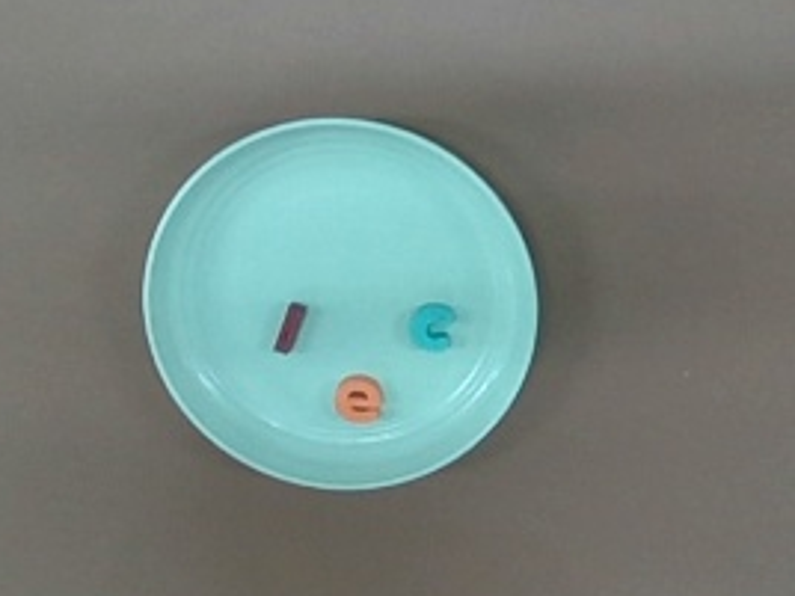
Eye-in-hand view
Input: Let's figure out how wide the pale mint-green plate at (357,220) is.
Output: 19.6 cm
